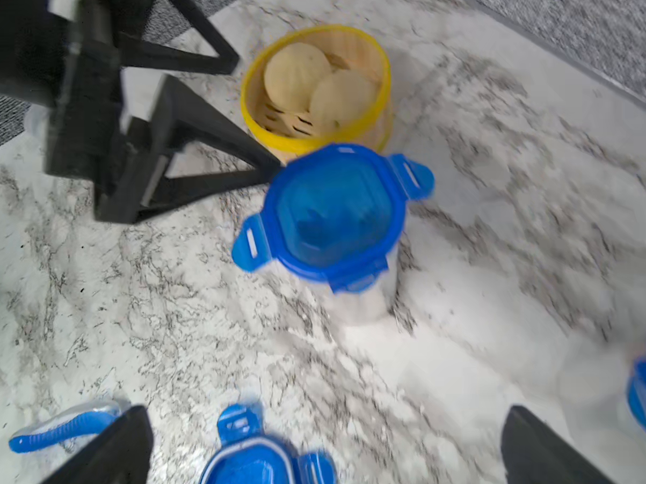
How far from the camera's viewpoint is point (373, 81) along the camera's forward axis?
0.380 metres

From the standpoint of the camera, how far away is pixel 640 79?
0.349 meters

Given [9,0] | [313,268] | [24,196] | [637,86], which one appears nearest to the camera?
[9,0]

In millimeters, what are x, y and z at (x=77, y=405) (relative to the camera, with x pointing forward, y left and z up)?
(350, 232, -143)

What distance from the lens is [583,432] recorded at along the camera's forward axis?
0.868 ft

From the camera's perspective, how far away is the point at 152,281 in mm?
390

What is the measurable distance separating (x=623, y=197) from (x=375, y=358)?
270 mm

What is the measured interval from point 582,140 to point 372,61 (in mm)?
232

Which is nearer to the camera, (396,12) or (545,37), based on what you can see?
(545,37)

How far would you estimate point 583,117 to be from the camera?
0.373m

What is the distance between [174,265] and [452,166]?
31.4 centimetres

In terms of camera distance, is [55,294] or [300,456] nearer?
[300,456]

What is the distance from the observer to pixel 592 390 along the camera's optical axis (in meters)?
0.274

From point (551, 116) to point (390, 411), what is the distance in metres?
0.331

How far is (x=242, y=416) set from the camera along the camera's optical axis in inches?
12.12

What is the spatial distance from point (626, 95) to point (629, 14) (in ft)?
0.241

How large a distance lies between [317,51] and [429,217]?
0.213 meters

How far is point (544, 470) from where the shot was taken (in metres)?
0.080

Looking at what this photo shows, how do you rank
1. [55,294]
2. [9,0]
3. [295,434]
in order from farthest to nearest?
[55,294], [295,434], [9,0]

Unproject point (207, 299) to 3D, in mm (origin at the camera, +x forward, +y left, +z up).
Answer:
(369, 117, -53)

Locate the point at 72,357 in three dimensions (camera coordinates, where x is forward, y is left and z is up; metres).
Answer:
(0.372, 0.252, -0.108)

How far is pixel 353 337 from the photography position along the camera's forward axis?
325 mm

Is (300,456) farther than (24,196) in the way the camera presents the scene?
No
